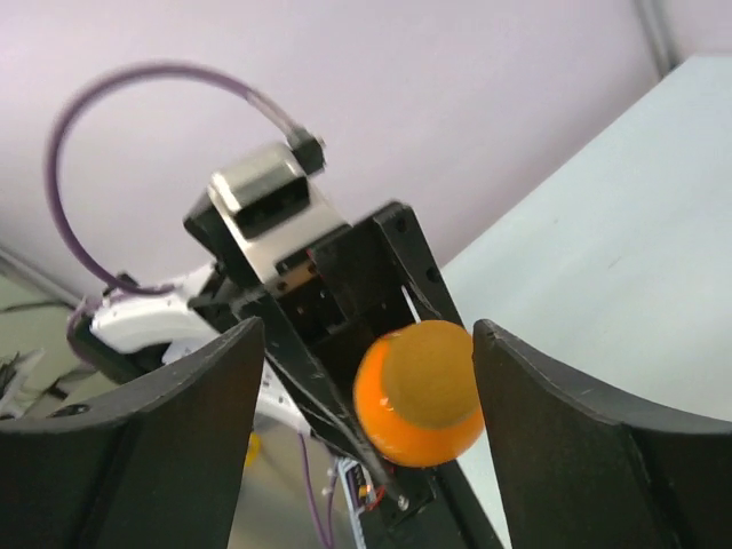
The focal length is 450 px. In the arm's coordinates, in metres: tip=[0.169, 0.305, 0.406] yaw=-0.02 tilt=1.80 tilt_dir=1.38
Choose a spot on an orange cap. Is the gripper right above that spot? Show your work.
Orange cap: pixel (429, 368)
Going straight down, the gripper lands at: (454, 414)
Error right in the picture ≈ 0.000 m
Error up in the picture ≈ 0.013 m
Picture right, in the arm's axes = (cos(yaw), sin(yaw)) = (cos(-0.02), sin(-0.02)) = (1.000, -0.020)
Picture up, in the arm's axes = (-sin(yaw), cos(yaw)) = (0.020, 1.000)
Move = error right · picture right + error up · picture up = 0.000 · (1.000, -0.020) + 0.013 · (0.020, 1.000) = (0.000, 0.013) m
New position = tip + move = (0.169, 0.305) + (0.000, 0.013) = (0.169, 0.318) m
Distance to move = √(0.000² + 0.013²) = 0.013 m
Lined up (within 0.02 m)? 0.013 < 0.02, so yes
